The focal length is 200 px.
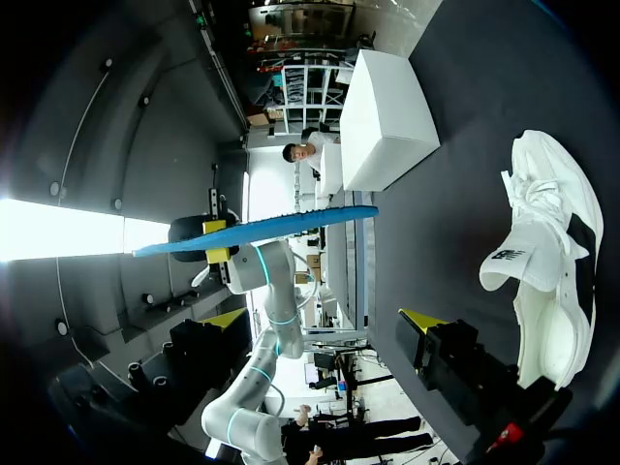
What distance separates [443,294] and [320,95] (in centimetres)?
447.0

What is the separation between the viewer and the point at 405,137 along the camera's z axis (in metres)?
0.335

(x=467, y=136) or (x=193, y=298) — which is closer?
(x=467, y=136)

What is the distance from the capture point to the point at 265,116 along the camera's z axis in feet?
12.904

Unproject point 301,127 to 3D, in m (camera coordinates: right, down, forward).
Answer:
(-0.558, -2.731, 4.461)

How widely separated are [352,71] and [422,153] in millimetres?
3169

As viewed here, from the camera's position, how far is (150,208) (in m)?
2.258

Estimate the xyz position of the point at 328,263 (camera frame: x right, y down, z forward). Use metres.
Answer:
(0.054, 0.312, 2.477)

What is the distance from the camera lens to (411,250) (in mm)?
523

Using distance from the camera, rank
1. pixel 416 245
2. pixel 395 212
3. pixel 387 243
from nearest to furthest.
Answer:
pixel 416 245 → pixel 395 212 → pixel 387 243

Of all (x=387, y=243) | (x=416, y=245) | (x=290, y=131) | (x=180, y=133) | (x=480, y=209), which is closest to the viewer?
(x=480, y=209)

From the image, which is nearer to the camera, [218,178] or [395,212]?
[395,212]

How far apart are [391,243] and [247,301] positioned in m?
4.652

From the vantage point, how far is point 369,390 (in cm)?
306.7

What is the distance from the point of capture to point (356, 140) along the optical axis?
50.0cm

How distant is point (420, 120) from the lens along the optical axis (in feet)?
1.127

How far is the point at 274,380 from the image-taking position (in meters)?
4.466

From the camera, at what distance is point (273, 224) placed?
11.9 cm

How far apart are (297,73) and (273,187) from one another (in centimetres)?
272.0

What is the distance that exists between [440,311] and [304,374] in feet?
17.893

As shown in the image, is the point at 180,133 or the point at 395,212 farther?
the point at 180,133

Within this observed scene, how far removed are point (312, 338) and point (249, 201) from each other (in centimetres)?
371.3

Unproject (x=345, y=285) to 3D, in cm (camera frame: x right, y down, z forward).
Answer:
(15.7, 35.3, 150.0)
